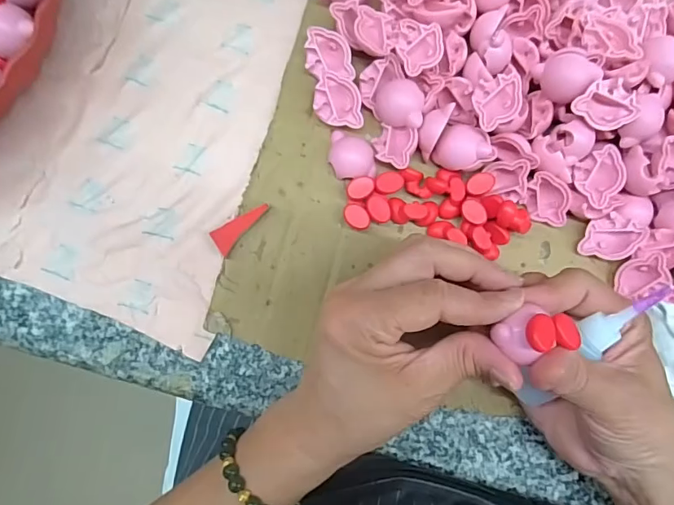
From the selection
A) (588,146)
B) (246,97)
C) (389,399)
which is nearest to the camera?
(389,399)

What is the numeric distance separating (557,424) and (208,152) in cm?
25.9

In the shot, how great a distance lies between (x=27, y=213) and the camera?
0.291m

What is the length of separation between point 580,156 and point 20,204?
341 millimetres

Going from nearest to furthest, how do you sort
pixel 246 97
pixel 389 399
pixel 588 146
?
pixel 389 399, pixel 588 146, pixel 246 97

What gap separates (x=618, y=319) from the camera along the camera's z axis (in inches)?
8.63

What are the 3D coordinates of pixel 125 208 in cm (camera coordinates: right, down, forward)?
(-13.0, -2.7, 29.3)

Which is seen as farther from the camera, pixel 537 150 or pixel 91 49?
pixel 91 49

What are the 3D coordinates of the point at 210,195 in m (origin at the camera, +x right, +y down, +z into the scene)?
(-0.078, -0.036, 0.294)

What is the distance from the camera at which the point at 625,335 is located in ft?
0.747

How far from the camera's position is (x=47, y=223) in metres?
0.290

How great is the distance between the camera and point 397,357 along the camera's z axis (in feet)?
0.697

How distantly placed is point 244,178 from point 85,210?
0.097m

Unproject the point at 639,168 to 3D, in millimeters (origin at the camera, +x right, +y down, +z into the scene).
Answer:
(178, -50, 267)

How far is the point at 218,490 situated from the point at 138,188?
182mm

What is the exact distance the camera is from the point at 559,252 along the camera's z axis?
29.3cm

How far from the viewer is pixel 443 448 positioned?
0.914 ft

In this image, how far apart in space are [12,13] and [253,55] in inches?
5.12

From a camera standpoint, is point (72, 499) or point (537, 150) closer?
point (537, 150)

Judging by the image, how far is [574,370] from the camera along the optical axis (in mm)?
205

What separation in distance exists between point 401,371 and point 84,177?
0.743 ft

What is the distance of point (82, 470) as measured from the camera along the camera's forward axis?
130.8cm

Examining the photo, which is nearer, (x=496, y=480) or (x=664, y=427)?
(x=664, y=427)
